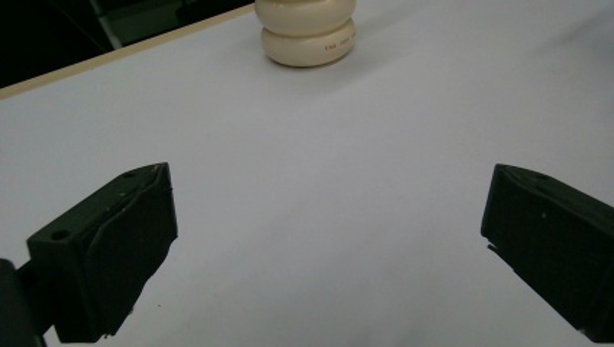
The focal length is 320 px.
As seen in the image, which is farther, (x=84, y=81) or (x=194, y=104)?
(x=84, y=81)

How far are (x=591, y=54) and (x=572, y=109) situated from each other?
0.349 feet

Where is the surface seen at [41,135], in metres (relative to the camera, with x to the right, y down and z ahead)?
(-0.243, -0.035, 0.284)

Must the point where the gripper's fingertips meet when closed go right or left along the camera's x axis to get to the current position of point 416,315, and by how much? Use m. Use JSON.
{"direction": "right", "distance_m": 0.042}

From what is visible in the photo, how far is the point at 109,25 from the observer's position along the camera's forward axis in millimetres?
1374

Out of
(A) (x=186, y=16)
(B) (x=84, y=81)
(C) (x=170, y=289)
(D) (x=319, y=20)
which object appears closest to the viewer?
(C) (x=170, y=289)

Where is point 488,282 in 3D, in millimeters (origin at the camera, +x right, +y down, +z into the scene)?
(91, 55, 157)

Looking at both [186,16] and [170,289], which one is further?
[186,16]

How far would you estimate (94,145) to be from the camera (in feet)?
0.871

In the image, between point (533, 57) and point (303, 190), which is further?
point (533, 57)

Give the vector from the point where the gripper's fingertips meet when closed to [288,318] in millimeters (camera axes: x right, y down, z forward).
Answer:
(-19, 69, 41)

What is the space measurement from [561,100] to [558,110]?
17 mm

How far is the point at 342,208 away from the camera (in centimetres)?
19.7

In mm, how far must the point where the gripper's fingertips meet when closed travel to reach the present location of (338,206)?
90

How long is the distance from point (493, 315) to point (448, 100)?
181 mm

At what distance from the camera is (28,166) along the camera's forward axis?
9.96 inches

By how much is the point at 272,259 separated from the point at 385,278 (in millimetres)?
62

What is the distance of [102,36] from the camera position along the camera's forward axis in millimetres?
1476

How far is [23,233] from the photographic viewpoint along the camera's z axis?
0.670 ft

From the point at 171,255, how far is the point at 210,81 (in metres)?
0.204

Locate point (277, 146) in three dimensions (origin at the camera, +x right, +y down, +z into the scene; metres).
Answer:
(-0.023, -0.021, 0.244)

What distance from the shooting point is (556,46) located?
31.7 cm

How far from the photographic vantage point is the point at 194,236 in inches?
7.53

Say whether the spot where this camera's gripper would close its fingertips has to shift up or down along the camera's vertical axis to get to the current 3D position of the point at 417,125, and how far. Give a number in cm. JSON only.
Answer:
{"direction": "up", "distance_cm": 4.0}

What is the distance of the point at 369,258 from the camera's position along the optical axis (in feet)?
0.564

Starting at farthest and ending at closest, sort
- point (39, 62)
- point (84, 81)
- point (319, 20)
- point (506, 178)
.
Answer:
point (39, 62), point (84, 81), point (319, 20), point (506, 178)

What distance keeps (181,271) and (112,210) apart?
0.396 ft
